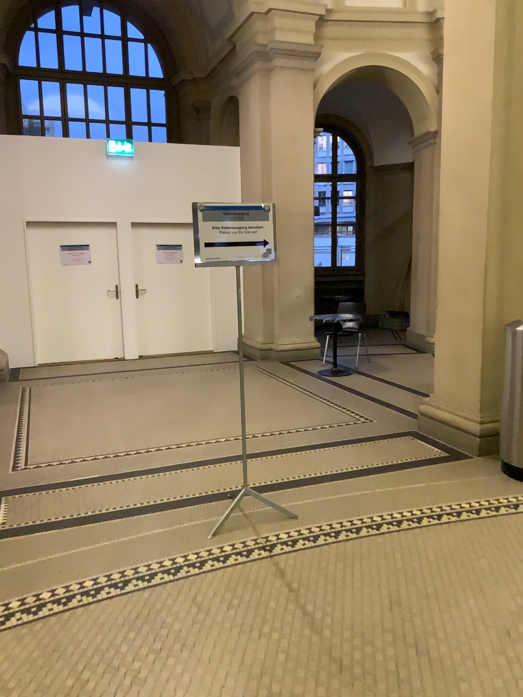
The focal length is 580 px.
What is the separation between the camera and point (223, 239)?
3059 millimetres

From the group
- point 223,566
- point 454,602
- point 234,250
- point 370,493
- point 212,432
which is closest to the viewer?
point 454,602

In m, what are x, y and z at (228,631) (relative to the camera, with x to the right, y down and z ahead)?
(-0.12, 1.14, 2.26)

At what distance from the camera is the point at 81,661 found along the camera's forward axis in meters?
2.10

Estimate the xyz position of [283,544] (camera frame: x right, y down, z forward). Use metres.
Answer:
(0.12, 1.03, 2.93)

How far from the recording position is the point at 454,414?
442cm

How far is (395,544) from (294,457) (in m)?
1.35

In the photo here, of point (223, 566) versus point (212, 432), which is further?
point (212, 432)

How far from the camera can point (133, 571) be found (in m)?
2.70

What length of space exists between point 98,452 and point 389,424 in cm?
236

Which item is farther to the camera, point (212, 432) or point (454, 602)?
point (212, 432)

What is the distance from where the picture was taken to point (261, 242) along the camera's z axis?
312 cm

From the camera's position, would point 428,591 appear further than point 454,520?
No

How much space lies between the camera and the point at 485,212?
4.04m

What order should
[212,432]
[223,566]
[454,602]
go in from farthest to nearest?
[212,432]
[223,566]
[454,602]

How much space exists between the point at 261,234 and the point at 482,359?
2076 millimetres

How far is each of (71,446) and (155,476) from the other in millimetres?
977

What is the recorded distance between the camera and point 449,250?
14.2 ft

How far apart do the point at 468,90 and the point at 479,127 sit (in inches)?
12.8

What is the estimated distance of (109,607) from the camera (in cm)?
244

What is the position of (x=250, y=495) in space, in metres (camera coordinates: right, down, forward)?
(-0.06, 0.95, 3.54)

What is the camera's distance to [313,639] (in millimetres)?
2203

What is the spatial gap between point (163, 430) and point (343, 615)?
2.80 metres
